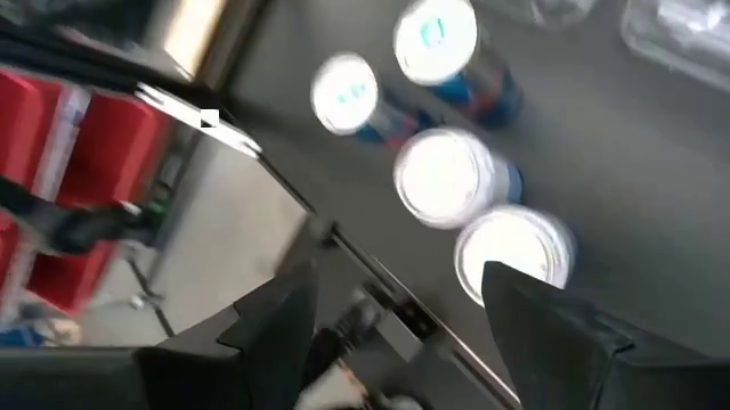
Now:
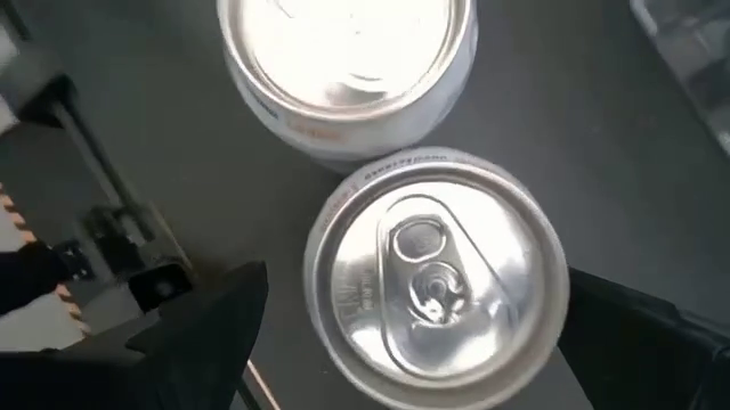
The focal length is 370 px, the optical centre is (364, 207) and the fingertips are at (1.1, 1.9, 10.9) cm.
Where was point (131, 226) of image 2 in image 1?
[383, 286]
